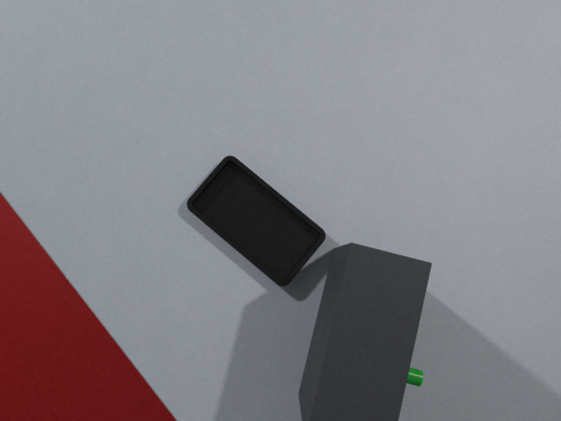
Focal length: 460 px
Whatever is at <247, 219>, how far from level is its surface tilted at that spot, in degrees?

approximately 0°

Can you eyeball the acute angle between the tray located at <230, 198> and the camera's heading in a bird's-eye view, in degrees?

approximately 50°

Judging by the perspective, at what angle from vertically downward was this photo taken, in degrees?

approximately 7°

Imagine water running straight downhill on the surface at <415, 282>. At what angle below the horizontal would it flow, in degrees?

approximately 0°

